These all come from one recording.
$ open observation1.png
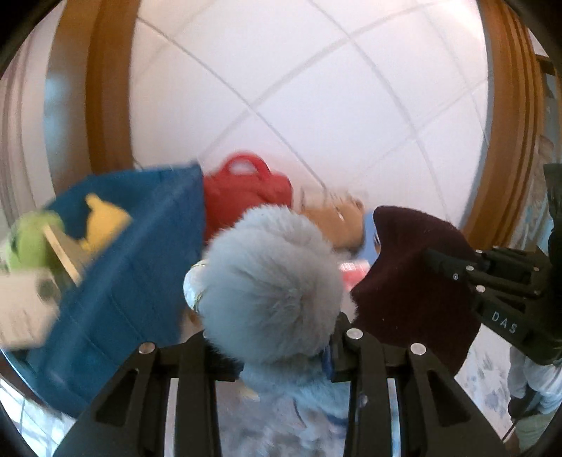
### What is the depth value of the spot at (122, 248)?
20.2 centimetres

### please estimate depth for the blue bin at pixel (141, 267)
23.2 centimetres

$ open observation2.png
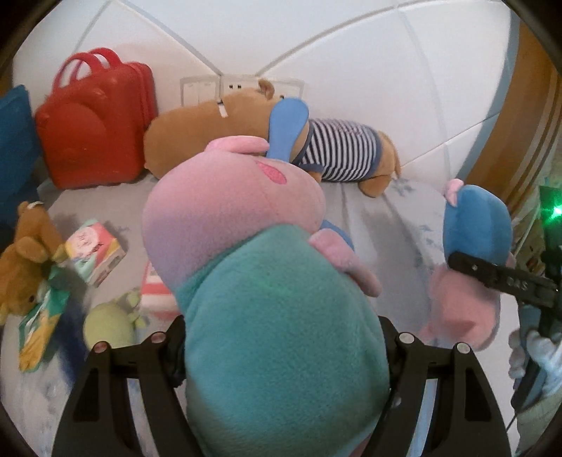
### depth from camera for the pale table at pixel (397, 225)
37.0 centimetres

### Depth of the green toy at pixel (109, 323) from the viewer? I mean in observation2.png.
15.1 centimetres

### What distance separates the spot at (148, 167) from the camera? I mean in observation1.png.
64.3 centimetres

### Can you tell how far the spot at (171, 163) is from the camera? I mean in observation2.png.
29.8 centimetres

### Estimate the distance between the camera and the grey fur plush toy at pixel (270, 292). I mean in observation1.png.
7.1 centimetres

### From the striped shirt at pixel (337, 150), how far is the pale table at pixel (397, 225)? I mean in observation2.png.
18.0 centimetres

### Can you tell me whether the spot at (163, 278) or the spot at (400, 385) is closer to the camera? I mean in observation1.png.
the spot at (400, 385)

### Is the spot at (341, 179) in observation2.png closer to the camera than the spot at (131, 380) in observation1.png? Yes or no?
no

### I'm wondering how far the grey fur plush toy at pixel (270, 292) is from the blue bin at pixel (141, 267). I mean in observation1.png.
23.8 centimetres

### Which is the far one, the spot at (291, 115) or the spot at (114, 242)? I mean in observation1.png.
the spot at (291, 115)

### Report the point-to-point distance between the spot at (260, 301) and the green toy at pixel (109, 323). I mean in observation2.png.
19.6 centimetres

